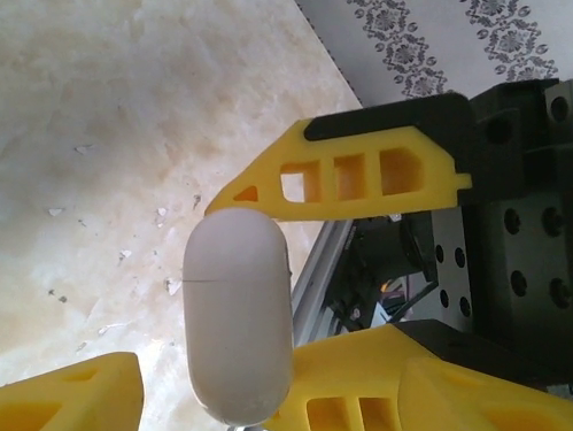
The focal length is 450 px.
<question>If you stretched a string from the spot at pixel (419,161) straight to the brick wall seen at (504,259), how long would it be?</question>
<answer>Not found.</answer>
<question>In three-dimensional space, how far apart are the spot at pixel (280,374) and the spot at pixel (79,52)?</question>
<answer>Approximately 12.7 inches.</answer>
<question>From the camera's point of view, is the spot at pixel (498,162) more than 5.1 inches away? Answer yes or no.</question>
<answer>No.</answer>
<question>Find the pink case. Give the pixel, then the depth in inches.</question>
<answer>Not in view.</answer>
